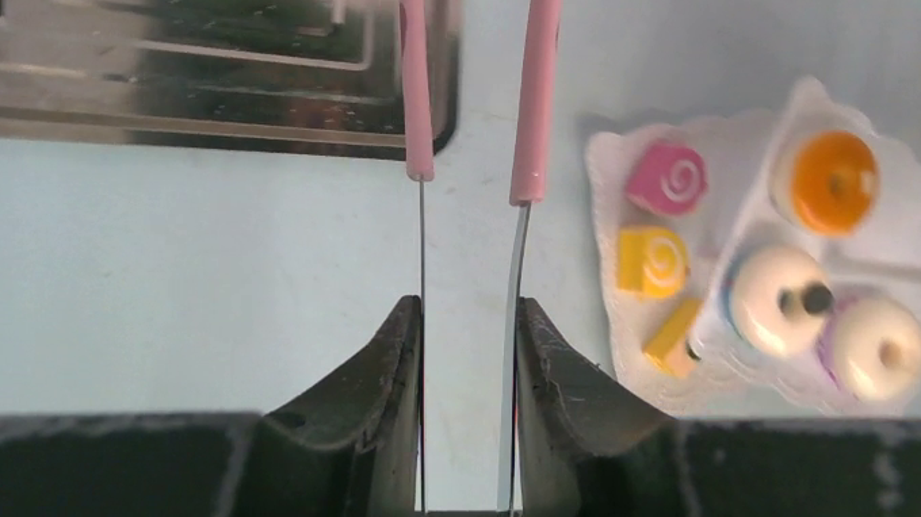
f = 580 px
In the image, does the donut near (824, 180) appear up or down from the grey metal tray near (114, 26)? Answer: Down
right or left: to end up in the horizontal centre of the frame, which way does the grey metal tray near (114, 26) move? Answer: Right
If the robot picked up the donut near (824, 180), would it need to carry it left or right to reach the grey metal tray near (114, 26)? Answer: Left
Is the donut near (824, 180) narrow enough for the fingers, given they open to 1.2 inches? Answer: No
